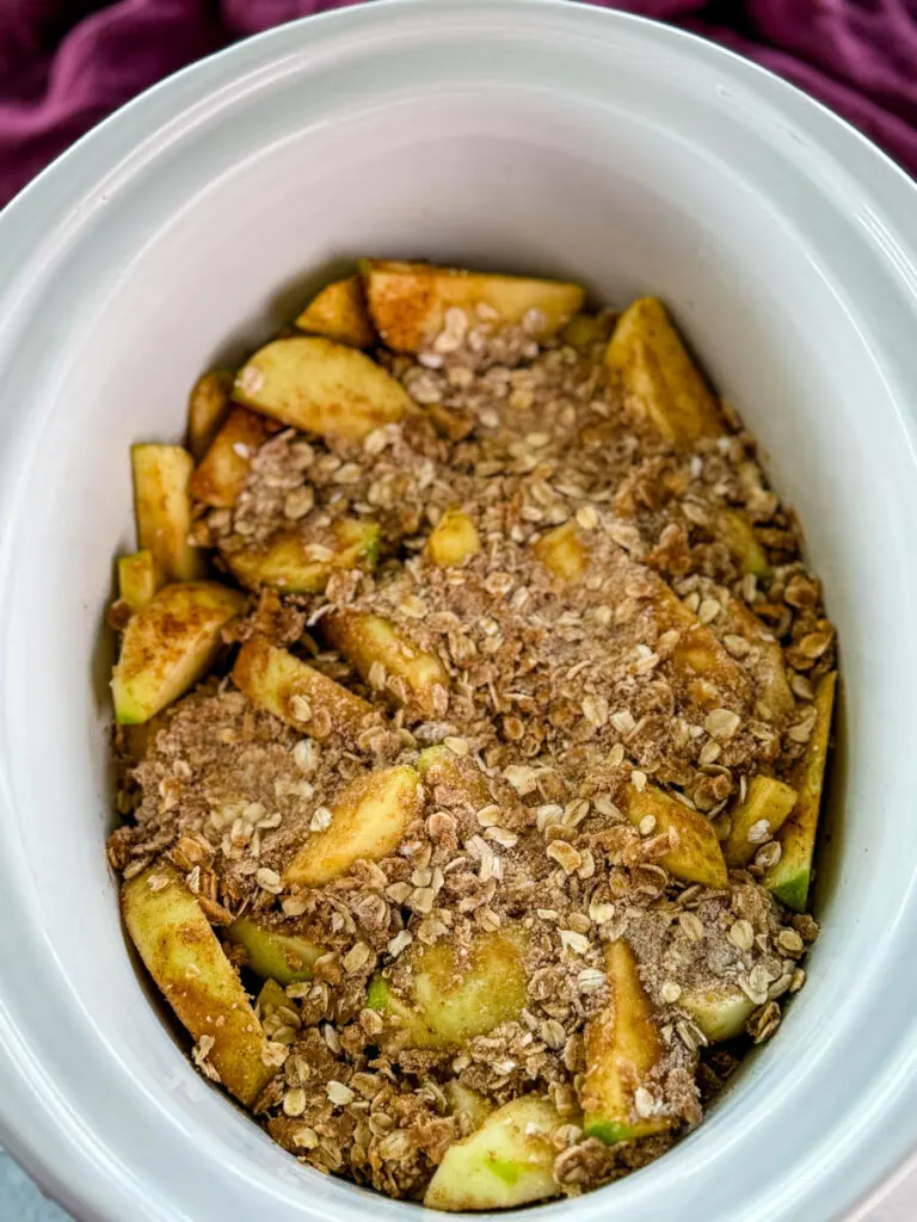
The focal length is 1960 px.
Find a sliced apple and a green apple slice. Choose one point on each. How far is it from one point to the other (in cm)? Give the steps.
Sliced apple: at (197, 976), depth ≈ 46.7 cm
Green apple slice: at (805, 810), depth ≈ 48.2 cm
Difference across the image ≈ 15.2 cm
Depth difference = 48.2 - 46.7 = 1.5 cm
Distance = √(difference across the image² + depth difference²) = √(15.2² + 1.5²) = 15.3 cm
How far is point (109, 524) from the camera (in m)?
0.513
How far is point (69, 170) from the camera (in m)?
0.496
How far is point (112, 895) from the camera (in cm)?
48.1
